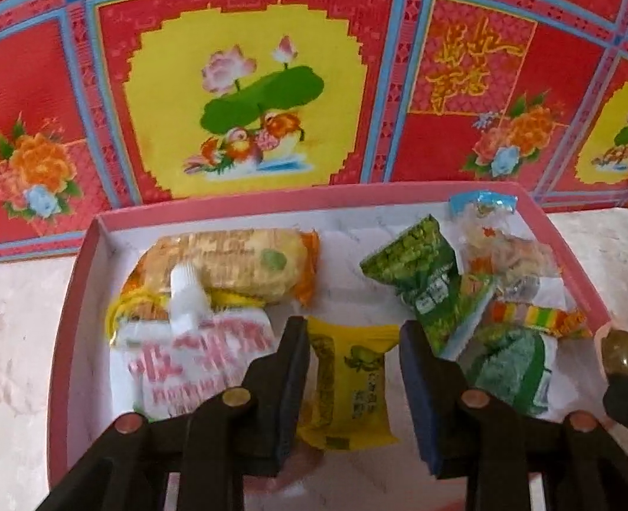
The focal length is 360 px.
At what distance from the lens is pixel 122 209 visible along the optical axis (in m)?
0.186

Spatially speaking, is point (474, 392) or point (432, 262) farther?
point (432, 262)

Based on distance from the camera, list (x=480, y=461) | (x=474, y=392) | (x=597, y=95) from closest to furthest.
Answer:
1. (x=480, y=461)
2. (x=474, y=392)
3. (x=597, y=95)

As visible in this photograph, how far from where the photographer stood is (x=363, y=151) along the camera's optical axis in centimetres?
19.2

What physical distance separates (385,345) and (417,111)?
0.415 feet

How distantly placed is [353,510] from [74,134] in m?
0.217

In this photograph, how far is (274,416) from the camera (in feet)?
0.258

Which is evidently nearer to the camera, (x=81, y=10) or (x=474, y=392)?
(x=474, y=392)

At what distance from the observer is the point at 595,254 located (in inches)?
8.88

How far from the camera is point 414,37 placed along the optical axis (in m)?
0.142

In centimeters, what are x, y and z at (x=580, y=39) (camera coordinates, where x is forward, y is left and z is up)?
(13.9, -15.3, 12.6)

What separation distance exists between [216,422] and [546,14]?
22.5cm

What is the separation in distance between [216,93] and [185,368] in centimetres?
11.9

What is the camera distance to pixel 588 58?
0.488ft

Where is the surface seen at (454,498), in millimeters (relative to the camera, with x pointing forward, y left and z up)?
(128, -60, -112)

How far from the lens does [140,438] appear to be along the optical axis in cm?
6.8

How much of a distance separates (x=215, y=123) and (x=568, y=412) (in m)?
0.241

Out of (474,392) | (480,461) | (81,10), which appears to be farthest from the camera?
(81,10)

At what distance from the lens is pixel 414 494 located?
0.130m

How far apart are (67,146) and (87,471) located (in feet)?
0.519

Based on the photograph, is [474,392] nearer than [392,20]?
Yes

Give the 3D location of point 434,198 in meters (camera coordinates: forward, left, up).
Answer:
(0.222, -0.077, 0.037)

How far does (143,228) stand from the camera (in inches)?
7.71
